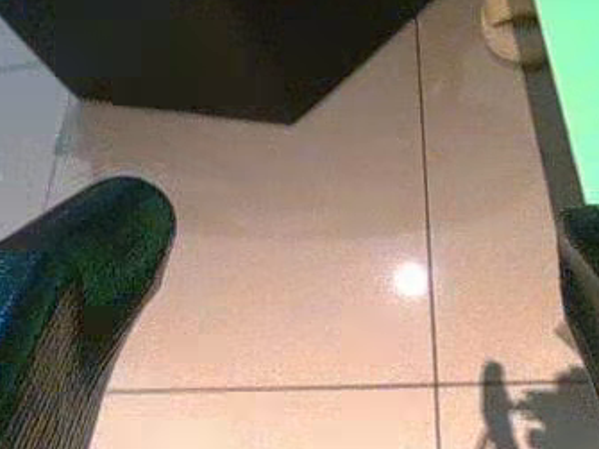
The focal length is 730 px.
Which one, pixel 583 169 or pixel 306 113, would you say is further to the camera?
pixel 306 113

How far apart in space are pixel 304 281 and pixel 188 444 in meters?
0.21

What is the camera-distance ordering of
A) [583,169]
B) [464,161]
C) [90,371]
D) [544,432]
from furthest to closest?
[464,161], [544,432], [583,169], [90,371]

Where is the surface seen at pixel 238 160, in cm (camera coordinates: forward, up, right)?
(91.6, 8.1, -7.8)

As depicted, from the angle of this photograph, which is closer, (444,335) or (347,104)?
(444,335)

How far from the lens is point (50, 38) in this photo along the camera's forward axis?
0.90 metres

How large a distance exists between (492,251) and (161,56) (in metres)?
0.44

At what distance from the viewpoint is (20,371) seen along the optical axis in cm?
6.5

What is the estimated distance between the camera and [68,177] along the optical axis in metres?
0.98

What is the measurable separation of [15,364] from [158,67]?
85.7cm

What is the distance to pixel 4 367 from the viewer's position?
6.4 cm

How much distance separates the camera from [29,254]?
0.07 m

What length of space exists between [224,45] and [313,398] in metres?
0.39

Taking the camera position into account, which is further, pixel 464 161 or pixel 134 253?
pixel 464 161

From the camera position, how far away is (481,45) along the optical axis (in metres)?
0.88

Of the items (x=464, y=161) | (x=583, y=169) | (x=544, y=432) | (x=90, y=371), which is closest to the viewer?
(x=90, y=371)

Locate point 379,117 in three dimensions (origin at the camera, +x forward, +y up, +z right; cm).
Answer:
(88.1, 13.1, 9.7)

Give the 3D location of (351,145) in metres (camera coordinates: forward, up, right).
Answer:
(0.877, 0.095, 0.062)

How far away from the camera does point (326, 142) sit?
889 mm

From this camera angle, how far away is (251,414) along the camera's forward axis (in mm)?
781

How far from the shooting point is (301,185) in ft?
2.87

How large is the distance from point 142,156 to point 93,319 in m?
0.91

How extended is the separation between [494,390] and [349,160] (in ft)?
1.01
